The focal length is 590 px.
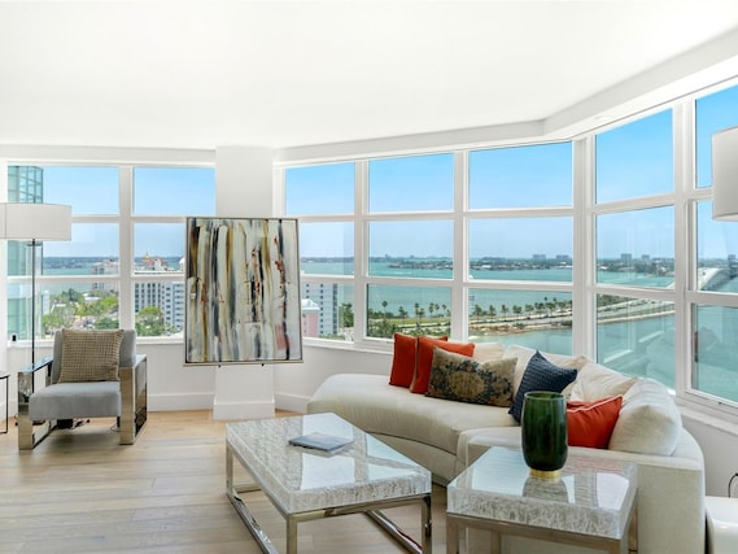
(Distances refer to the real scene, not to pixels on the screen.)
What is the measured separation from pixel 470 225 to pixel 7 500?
3859 mm

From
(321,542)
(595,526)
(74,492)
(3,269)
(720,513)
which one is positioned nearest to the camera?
(595,526)

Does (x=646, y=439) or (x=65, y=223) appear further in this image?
(x=65, y=223)

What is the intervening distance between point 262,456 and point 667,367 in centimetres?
252

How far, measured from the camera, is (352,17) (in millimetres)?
2665

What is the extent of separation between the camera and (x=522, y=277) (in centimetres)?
484

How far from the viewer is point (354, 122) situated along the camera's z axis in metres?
4.65

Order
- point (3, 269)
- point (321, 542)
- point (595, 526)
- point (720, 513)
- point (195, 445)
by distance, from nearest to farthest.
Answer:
point (595, 526), point (720, 513), point (321, 542), point (195, 445), point (3, 269)

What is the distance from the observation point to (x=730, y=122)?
127 inches

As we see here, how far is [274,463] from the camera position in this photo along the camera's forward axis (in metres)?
2.85

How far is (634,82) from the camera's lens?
344cm

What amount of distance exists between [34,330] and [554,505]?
16.0ft

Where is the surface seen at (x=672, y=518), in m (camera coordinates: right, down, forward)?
(1.20, 0.95, 2.30)

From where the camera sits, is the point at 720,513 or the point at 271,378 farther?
the point at 271,378

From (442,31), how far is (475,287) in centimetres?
260

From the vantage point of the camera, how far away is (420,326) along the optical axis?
532cm

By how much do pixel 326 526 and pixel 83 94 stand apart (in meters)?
3.10

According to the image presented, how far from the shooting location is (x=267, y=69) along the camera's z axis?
3.39 m

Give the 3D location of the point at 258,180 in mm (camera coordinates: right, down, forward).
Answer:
(-1022, -891, 5460)

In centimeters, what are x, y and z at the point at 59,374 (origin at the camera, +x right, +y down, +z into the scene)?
(-257, 81, 490)

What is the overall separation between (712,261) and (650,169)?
32.4 inches

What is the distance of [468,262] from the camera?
5116 millimetres

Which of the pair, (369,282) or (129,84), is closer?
(129,84)
